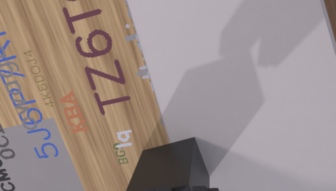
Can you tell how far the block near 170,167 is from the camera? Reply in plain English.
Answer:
Somewhere near 13.4 centimetres.
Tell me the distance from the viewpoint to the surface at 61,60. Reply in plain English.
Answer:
14.9 centimetres.
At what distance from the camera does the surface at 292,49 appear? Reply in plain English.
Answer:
13.3 centimetres from the camera.
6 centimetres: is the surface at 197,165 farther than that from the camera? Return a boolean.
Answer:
true
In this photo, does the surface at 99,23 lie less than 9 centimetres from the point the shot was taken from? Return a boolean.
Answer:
false
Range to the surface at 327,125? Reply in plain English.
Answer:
I'd say 14.2 centimetres.
